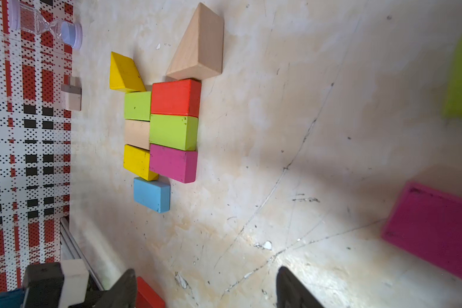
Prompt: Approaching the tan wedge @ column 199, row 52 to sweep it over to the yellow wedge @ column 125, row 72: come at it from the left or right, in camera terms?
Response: right

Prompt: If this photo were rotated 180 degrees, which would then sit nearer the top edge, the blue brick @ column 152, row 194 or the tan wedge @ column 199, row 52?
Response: the blue brick

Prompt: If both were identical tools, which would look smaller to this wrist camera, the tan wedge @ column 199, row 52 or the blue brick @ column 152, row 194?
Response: the blue brick

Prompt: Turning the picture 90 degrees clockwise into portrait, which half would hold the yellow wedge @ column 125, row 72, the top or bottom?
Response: top

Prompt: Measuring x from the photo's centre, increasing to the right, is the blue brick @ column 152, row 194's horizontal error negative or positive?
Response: negative

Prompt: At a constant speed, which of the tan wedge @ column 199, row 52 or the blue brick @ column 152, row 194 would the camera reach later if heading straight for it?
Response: the blue brick

